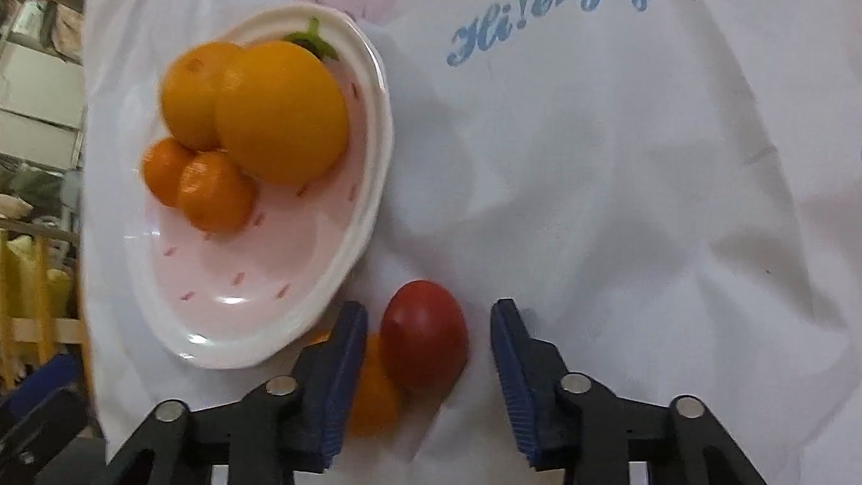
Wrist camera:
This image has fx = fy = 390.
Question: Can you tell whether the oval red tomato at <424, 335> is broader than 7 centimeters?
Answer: no

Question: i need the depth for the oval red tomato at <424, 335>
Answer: around 12.0 centimeters

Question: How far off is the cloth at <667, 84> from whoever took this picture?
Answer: around 11.6 centimeters

